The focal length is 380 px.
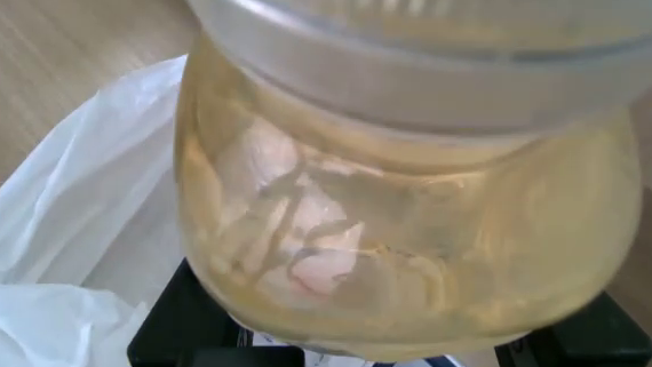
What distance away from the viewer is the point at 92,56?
0.390 meters

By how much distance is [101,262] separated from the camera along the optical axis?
0.304m

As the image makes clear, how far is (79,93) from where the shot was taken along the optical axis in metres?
0.375

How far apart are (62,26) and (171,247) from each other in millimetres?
278

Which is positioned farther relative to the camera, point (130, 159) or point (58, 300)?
point (130, 159)

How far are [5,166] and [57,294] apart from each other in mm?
193

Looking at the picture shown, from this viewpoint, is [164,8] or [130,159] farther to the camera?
[164,8]

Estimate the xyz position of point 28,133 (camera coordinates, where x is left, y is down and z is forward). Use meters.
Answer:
(0.285, -0.048, 0.357)

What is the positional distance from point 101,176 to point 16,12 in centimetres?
28.1

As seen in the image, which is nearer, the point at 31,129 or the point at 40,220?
the point at 40,220

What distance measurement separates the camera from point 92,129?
254mm

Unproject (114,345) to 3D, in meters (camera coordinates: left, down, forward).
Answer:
(0.124, 0.096, 0.219)

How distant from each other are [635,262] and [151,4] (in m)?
0.575

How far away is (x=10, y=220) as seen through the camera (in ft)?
0.770

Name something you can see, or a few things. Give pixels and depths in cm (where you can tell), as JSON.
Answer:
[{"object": "bag", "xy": [65, 245], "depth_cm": 26.4}, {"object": "bottle", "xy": [407, 210]}]

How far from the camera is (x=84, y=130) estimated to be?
25.2cm

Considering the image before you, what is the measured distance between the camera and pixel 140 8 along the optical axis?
415 mm

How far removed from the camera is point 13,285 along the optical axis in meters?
0.239
